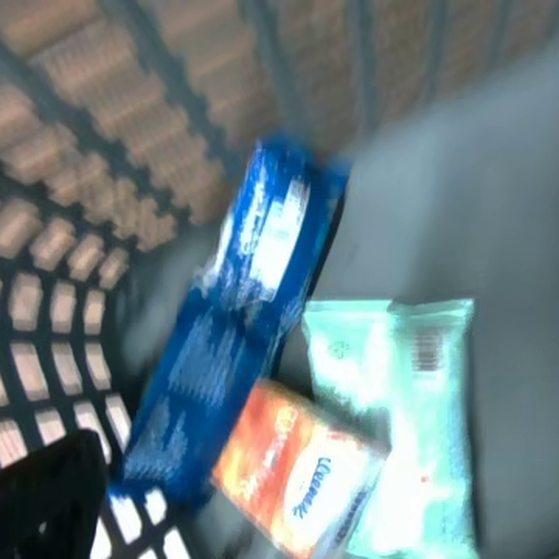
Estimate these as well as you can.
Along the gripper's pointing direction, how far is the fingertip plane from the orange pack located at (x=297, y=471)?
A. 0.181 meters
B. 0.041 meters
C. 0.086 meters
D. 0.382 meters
C. 0.086 meters
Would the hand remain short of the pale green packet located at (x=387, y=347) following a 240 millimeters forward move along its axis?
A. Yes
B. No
B. No
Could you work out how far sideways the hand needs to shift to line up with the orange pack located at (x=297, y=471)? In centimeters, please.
Left: 1.8 centimeters.
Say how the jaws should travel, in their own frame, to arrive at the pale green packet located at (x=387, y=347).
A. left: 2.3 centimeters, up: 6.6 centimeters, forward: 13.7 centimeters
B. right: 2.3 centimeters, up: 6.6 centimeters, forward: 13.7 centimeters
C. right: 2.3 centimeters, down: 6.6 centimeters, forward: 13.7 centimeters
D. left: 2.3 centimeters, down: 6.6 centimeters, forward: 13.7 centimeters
C. right: 2.3 centimeters, down: 6.6 centimeters, forward: 13.7 centimeters
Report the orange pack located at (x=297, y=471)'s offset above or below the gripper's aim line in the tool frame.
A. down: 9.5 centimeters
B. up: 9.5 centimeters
A. down: 9.5 centimeters
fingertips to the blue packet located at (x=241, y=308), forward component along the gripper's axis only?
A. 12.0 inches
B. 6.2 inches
B. 6.2 inches
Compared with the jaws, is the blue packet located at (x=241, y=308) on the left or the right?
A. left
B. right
A. left
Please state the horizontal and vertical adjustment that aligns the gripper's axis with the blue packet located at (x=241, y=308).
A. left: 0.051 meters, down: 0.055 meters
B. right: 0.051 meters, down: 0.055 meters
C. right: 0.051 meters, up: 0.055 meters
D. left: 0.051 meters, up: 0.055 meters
A. left: 0.051 meters, down: 0.055 meters
